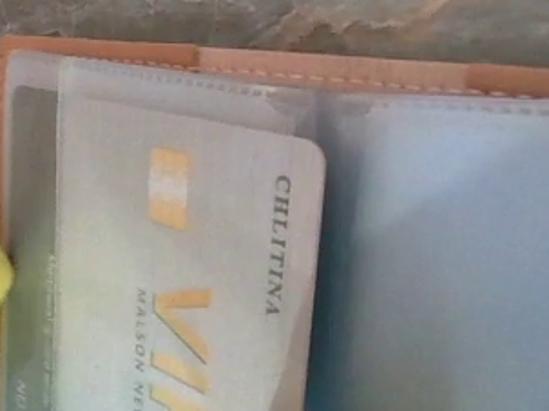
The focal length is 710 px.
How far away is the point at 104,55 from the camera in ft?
0.43

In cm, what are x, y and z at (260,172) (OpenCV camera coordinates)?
(-0.2, -0.4, 9.1)

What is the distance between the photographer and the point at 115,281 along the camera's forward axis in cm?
11.3

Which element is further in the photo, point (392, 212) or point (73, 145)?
point (73, 145)

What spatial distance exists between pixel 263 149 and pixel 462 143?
0.03m

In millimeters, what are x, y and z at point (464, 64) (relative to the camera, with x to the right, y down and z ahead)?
(24, -18, 89)

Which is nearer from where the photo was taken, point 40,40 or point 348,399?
point 348,399

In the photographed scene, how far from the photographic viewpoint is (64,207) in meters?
0.12

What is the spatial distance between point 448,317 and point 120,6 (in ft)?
0.27

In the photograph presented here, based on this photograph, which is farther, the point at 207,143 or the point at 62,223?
the point at 62,223

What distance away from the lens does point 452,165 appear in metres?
0.08

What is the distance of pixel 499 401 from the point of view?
7.9cm

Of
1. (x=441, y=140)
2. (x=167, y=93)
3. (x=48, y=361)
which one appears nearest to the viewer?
(x=441, y=140)

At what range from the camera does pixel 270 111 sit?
0.301 feet

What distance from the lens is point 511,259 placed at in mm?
77

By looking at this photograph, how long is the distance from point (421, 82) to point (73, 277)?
0.07 m

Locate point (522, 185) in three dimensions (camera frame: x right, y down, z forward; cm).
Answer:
(2.7, -0.2, 7.6)

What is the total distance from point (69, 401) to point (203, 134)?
0.06 metres

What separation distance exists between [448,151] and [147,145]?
0.05 meters

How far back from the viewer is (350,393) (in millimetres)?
91

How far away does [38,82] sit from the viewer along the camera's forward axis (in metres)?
0.12

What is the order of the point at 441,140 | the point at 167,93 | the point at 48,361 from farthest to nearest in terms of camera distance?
the point at 48,361
the point at 167,93
the point at 441,140

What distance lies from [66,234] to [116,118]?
0.02 meters
